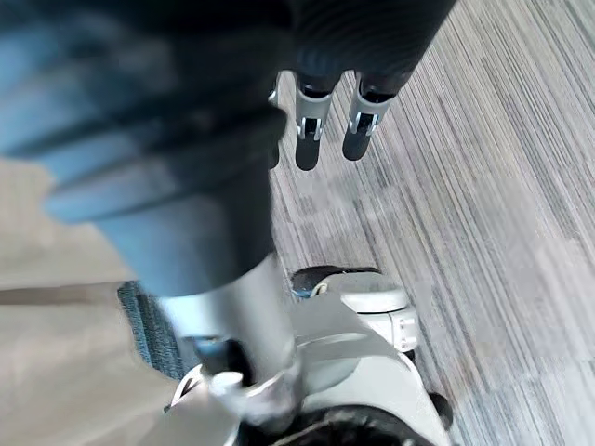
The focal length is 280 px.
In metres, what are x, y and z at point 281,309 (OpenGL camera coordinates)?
(-0.003, -0.027, -0.099)

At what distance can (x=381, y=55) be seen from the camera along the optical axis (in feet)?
0.237

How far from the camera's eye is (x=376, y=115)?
13.8 centimetres

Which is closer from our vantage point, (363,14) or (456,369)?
(363,14)

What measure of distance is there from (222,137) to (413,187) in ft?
2.069

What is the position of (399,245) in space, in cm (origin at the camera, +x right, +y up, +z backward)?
(23.9, -2.6, -61.2)

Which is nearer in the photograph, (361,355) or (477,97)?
(361,355)

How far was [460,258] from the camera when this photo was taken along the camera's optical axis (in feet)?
1.924

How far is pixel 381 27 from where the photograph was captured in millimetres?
65

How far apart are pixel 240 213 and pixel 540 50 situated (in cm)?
85.2

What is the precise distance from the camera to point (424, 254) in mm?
601

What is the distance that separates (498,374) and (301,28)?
0.724 metres

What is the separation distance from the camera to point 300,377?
0.355ft

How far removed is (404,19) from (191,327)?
9.4 cm

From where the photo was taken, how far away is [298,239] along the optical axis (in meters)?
0.666

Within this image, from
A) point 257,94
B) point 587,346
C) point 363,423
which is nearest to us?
point 257,94

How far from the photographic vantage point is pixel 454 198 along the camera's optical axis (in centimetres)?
59.5

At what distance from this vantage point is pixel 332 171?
0.655 meters

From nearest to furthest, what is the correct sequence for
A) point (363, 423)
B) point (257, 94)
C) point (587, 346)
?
1. point (257, 94)
2. point (363, 423)
3. point (587, 346)

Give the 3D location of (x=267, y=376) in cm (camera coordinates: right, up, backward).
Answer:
(-0.8, -4.9, -9.6)

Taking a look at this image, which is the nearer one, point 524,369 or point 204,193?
point 204,193

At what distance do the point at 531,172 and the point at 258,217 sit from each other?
0.720 meters

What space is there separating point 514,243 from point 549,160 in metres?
0.190
